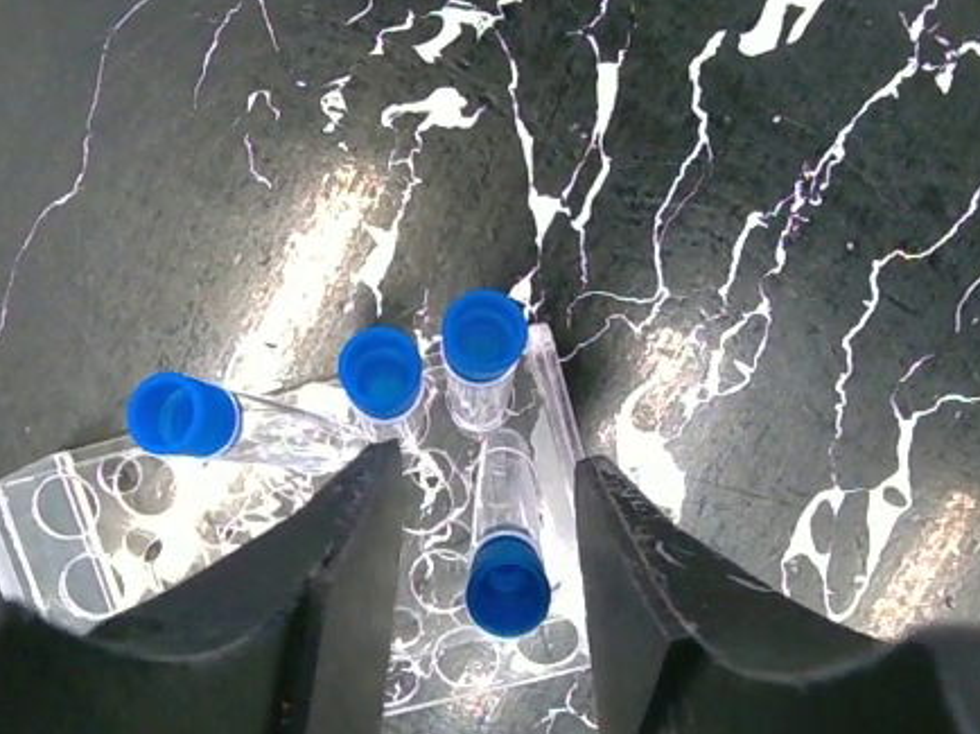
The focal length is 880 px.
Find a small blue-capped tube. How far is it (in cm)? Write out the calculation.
Location: (484, 330)
Opposite edges: (443, 361), (518, 361)
Size in the image = 518 - 443 = 75 px
True size: about 1.1 cm
Distance = focal length * true size / size in the image = 880 * 1.1 / 75 = 12.9 cm
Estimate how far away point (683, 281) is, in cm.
21.7
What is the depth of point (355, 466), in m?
0.14
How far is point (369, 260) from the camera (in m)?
0.22
